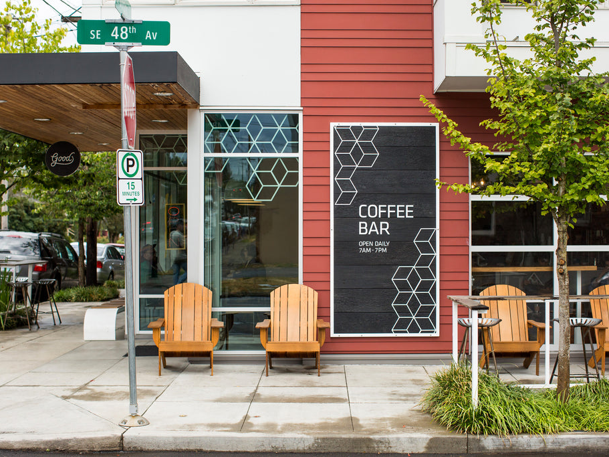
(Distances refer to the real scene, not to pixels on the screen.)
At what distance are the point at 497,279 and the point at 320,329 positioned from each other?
2.73 m

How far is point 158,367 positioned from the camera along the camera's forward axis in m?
7.12

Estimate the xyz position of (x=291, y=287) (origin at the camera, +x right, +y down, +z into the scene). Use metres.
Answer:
(-0.17, 0.80, 7.23)

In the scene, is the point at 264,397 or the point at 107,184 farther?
the point at 107,184

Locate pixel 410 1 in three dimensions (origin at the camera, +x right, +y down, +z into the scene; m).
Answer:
(1.51, -3.22, 7.52)

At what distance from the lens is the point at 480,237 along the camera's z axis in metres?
7.58

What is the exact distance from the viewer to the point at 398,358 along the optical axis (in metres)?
7.45

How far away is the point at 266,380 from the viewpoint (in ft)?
22.0

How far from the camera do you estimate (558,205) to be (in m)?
5.24

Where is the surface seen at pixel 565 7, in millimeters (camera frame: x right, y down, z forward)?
(2613, -2204, 5253)

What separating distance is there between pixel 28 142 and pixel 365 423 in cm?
914

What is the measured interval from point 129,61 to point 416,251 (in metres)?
4.43

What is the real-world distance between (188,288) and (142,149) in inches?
120

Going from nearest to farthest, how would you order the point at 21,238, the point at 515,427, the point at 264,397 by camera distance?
the point at 515,427, the point at 264,397, the point at 21,238

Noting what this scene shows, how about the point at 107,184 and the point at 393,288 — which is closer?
the point at 393,288

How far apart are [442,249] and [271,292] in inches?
97.7

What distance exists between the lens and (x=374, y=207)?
7467 millimetres

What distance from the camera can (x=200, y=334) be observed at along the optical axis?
716cm

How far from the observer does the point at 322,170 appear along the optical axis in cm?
752

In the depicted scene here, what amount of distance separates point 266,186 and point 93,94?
254 centimetres

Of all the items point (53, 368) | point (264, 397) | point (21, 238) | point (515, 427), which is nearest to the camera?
point (515, 427)

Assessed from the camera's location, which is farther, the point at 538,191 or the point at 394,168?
the point at 394,168

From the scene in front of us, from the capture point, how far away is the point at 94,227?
16.2 meters
